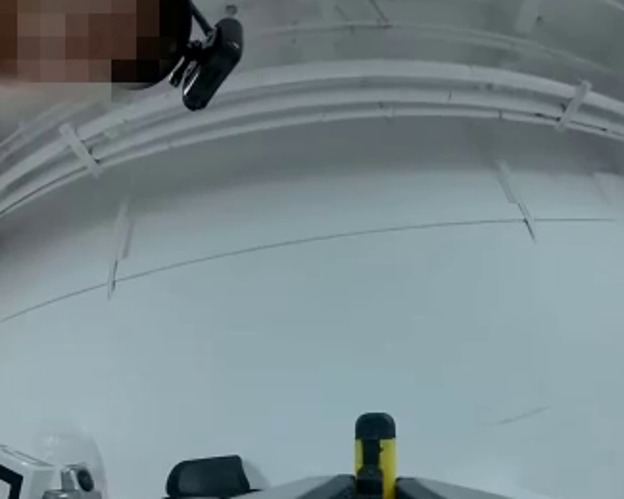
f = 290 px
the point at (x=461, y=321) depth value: 1.2 m
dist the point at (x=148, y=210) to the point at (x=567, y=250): 2.6 m
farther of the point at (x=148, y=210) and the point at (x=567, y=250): the point at (x=148, y=210)
